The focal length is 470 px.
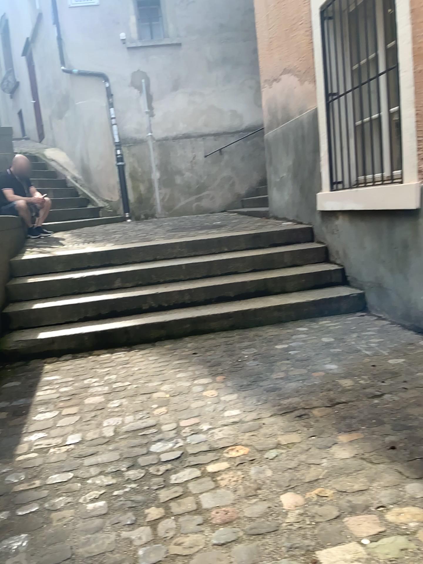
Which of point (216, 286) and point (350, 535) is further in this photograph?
point (216, 286)

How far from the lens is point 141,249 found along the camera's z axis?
425 centimetres

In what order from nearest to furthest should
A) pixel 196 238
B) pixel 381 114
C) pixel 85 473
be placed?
pixel 85 473, pixel 381 114, pixel 196 238

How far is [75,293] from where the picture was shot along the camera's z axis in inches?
147

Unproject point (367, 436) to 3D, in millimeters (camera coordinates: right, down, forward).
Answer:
(598, 610, 1792)

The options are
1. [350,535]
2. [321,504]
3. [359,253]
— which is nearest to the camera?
[350,535]

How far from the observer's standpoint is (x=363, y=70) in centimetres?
356

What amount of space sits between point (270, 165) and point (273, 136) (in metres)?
0.31

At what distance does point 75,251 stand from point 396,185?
2.77 meters

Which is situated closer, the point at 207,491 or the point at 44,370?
the point at 207,491

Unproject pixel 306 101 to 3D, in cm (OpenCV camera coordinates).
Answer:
(84, -154, 416)

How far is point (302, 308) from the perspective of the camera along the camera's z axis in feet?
12.0

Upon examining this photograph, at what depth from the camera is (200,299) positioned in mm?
3666

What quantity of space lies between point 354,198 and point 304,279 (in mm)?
840

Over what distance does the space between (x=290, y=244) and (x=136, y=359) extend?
6.40 feet

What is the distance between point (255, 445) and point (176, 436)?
345mm

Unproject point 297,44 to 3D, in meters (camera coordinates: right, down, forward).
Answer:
(0.75, -1.99, 4.05)

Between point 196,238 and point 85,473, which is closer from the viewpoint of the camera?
point 85,473

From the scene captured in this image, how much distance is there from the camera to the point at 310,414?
6.64 feet

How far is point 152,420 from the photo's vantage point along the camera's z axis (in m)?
2.12

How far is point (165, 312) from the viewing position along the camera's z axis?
351 centimetres

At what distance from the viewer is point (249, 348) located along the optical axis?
9.79 ft

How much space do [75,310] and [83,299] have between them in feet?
0.46
